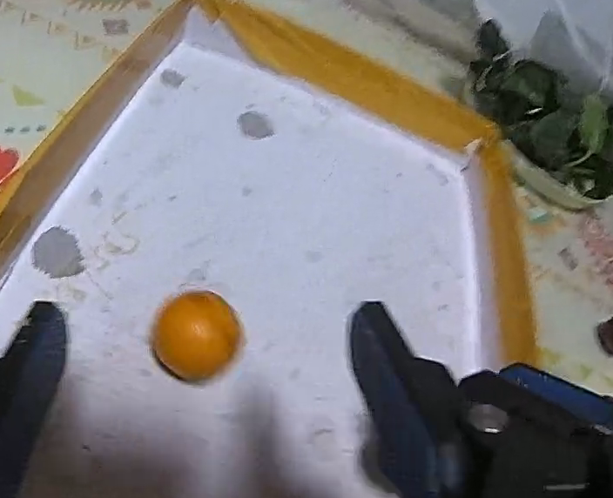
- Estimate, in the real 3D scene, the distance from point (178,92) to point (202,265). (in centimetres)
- About 12.0 centimetres, straight-line.
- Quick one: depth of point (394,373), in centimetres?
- About 10.1 centimetres.
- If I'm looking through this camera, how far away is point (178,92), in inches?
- Maybe 11.6 inches.
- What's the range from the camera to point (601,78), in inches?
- The depth is 18.2 inches.
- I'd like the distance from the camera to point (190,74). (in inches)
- Looks like 12.2 inches.
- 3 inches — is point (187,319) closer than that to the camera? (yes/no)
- No.
